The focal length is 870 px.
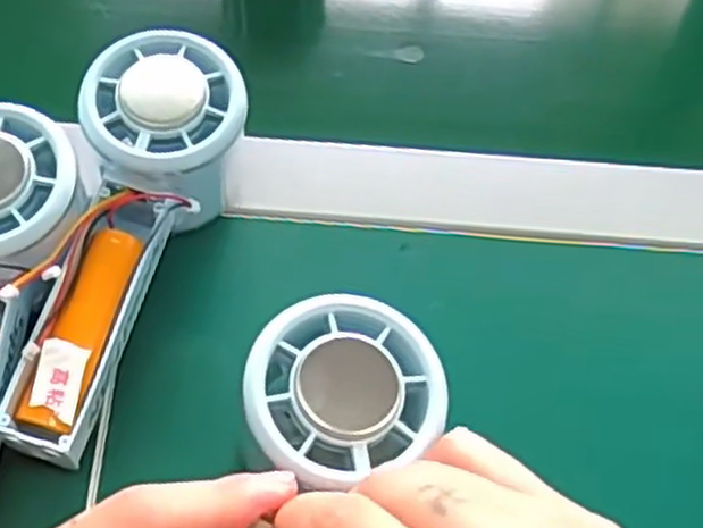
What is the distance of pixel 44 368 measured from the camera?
27.1 cm

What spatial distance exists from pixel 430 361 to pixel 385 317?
18mm

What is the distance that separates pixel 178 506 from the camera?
0.700 feet

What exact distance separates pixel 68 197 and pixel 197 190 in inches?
2.23

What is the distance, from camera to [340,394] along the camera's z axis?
24.8cm

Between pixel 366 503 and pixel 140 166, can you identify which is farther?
pixel 140 166

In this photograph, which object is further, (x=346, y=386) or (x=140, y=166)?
(x=140, y=166)

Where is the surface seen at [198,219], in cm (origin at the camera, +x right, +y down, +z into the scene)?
(-5.9, -1.7, 32.9)

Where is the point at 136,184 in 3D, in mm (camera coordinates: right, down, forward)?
(-76, -28, 299)

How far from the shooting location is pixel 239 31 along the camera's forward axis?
480mm

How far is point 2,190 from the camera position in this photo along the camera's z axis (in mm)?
267

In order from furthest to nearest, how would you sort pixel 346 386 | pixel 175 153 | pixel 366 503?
pixel 175 153
pixel 346 386
pixel 366 503

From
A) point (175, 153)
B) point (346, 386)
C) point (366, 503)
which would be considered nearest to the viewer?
point (366, 503)

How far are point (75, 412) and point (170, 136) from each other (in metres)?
0.097

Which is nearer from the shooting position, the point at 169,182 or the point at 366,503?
the point at 366,503

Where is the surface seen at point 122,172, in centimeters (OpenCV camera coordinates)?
(-8.1, -3.2, 29.8)

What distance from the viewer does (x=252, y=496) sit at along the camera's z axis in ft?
0.724

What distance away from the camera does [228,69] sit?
12.00 inches

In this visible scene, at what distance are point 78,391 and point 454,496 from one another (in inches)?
5.18

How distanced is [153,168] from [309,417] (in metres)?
0.107

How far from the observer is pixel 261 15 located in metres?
0.469

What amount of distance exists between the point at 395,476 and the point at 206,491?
4.9cm

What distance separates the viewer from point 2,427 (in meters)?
0.262
